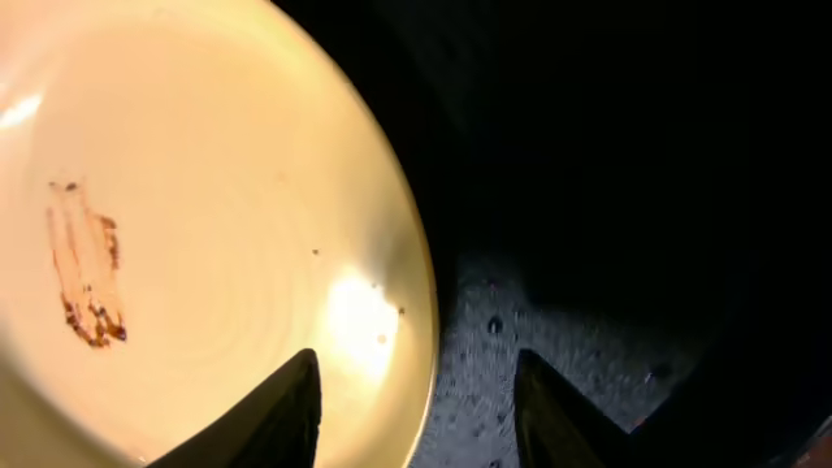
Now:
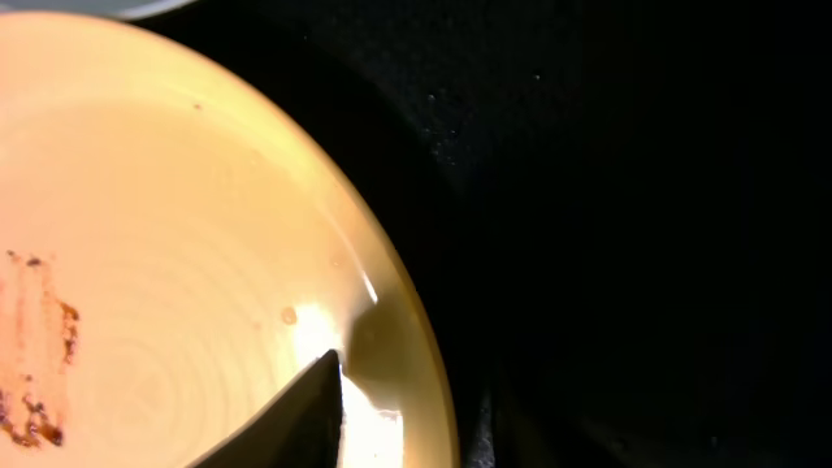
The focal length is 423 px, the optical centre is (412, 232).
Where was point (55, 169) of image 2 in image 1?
[81, 79]
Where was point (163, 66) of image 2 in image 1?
out of view
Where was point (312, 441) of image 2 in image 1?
on the gripper
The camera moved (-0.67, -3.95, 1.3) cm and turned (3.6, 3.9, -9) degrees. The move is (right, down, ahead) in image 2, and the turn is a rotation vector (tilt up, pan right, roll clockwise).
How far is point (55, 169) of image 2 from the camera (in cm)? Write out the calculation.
Same point in image 1: (81, 79)
Lens distortion: small
Without the rotation = (81, 79) rotated by (-3.6, -3.9, 9) degrees = (69, 48)
Parallax in y = 48 - 169 = -121 px
Pixels from centre = 48 - 232 = -184 px
Depth = (focal length * move down - pixels from centre * move ahead) / parallax = (423 * (-3.95) - (-184) * 1.3) / (-121) = (-1670.85 - (-239.2)) / (-121) = -1431.65 / (-121) = 11.8 cm
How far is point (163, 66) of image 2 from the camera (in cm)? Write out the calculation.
Same point in image 1: out of view, so can't triangulate
Depth by eye ~ 10.2 cm
